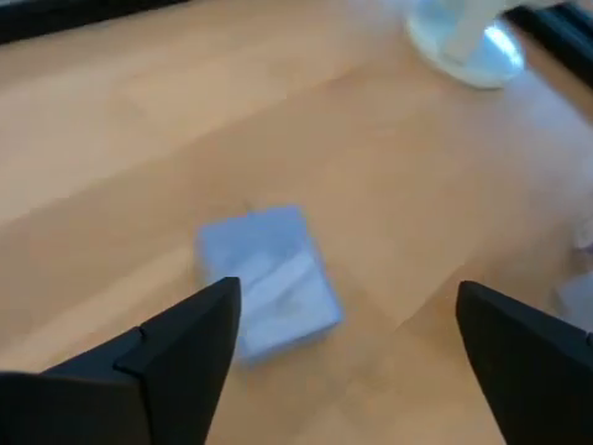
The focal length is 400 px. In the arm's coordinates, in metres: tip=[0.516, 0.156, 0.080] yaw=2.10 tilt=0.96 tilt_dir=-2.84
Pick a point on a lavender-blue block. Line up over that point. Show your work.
Lavender-blue block: pixel (271, 281)
Going straight down, the gripper lands at: (296, 347)
Offset right in the picture ≈ -0.012 m
Offset up in the picture ≈ 0.023 m
Picture right, in the arm's axes = (cos(yaw), sin(yaw)) = (cos(2.10), sin(2.10)) = (-0.505, 0.863)
Picture up, in the arm's axes = (-sin(yaw), cos(yaw)) = (-0.863, -0.505)
Move = offset right · picture right + offset up · picture up = -0.012 · (-0.505, 0.863) + 0.023 · (-0.863, -0.505) = (-0.014, -0.022) m
Goal = tip + move = (0.516, 0.156) + (-0.014, -0.022) = (0.502, 0.134) m
Distance to move = √((-0.014)² + (-0.022)²) = 0.026 m
Already lined up (within 0.02 m)? 0.026 ≥ 0.02, so no
